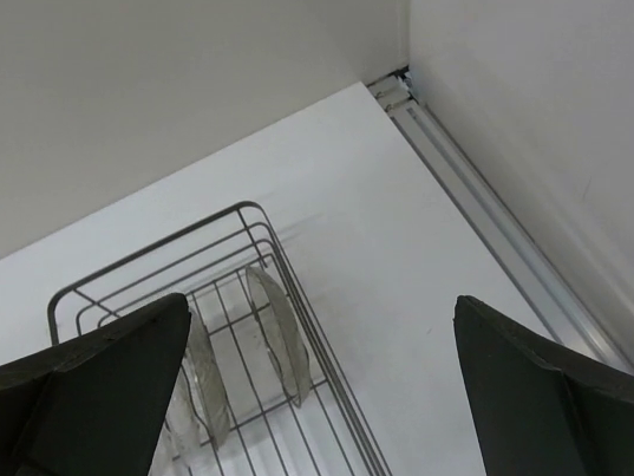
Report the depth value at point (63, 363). 8.9 centimetres
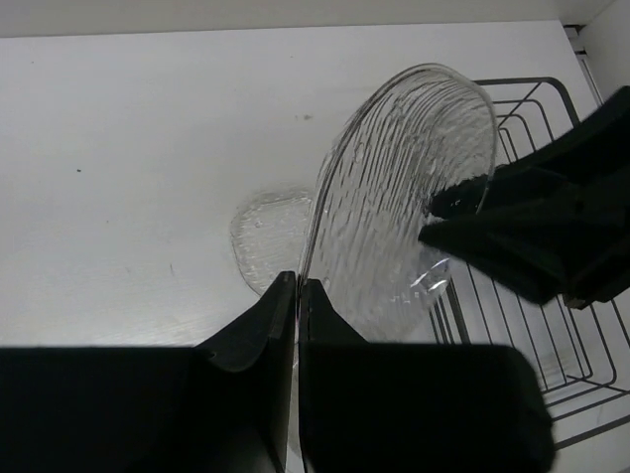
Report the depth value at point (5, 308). 38.9 centimetres
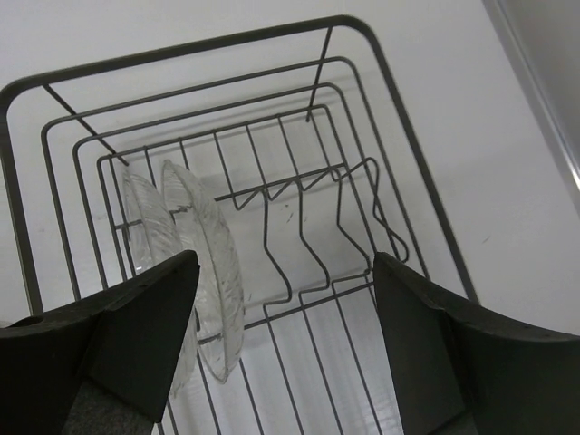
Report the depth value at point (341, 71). 36.5 centimetres
